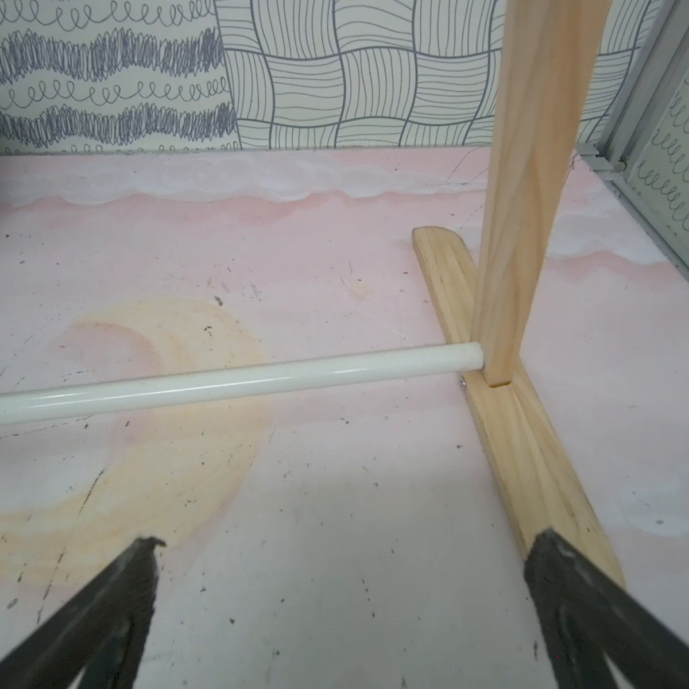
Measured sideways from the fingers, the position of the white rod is 11.2 centimetres left.
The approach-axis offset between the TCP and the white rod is 8.4 centimetres.
